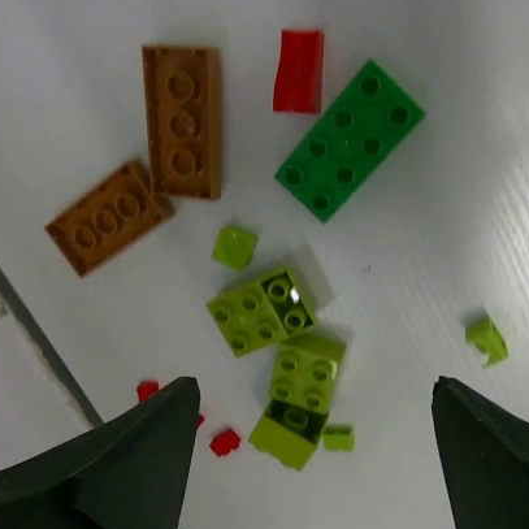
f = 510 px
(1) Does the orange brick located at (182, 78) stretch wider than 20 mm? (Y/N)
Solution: Y
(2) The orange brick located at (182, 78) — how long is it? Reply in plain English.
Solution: From one end to the other, the orange brick located at (182, 78) is roughly 62 mm.
